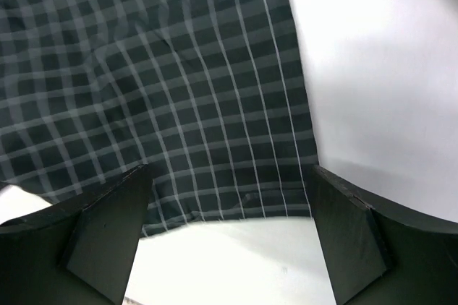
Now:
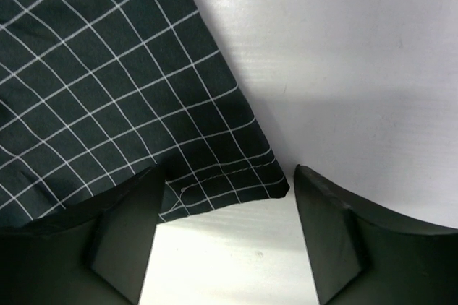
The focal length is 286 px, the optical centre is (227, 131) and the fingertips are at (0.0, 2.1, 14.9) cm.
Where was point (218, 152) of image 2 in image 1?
[283, 172]
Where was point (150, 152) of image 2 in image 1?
[232, 161]
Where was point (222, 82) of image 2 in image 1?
[304, 122]
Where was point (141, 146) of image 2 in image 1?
[225, 154]
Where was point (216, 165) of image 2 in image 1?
[278, 182]
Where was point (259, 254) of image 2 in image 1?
[284, 270]
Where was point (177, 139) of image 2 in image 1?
[255, 156]
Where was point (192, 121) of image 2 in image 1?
[272, 146]
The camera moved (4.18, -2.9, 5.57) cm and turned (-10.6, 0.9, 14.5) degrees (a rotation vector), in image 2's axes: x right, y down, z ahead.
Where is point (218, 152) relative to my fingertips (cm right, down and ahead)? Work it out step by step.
In image 1: (283, 172)
Lens distortion: small
Corrected for the turn = (283, 172) rotated by (10.6, -0.9, -14.5) degrees = (280, 105)
Disparity in x = 280 - 218 = 62 px
Pixels from centre = 280 - 227 = 53 px
Depth = (focal length * move right - pixels from centre * move ahead) / disparity = (286 * 4.18 - 53 * 5.57) / 62 = (1195.48 - 295.21) / 62 = 900.27 / 62 = 14.5 cm
Right of the camera = (x - centre x) * depth / focal length = (218 - 227) * 14.5 / 286 = -0.5 cm
Down from the camera = (y - centre y) * depth / focal length = (152 - 131) * 14.5 / 286 = 1.1 cm
Offset = (right, down, depth) - fingertips = (-0.5, 1.1, 14.5) - (0.0, 2.1, 14.9) = (-0.5, -1.0, -0.4) cm
Would closing now pinch that exact spot? maybe
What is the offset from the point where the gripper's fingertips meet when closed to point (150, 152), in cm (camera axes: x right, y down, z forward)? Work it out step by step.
In image 1: (232, 161)
Lens distortion: small
Corrected for the turn = (232, 161) rotated by (10.6, -0.9, -14.5) degrees = (228, 107)
Disparity in x = 228 - 150 = 78 px
Pixels from centre = 228 - 227 = 1 px
Depth = (focal length * move right - pixels from centre * move ahead) / disparity = (286 * 4.18 - 1 * 5.57) / 78 = (1195.48 - 5.57) / 78 = 1189.91 / 78 = 15.3 cm
Right of the camera = (x - centre x) * depth / focal length = (150 - 227) * 15.3 / 286 = -4.1 cm
Down from the camera = (y - centre y) * depth / focal length = (152 - 131) * 15.3 / 286 = 1.1 cm
Offset = (right, down, depth) - fingertips = (-4.1, 1.1, 15.3) - (0.0, 2.1, 14.9) = (-4.1, -1.0, 0.4) cm
Would closing now pinch that exact spot? maybe
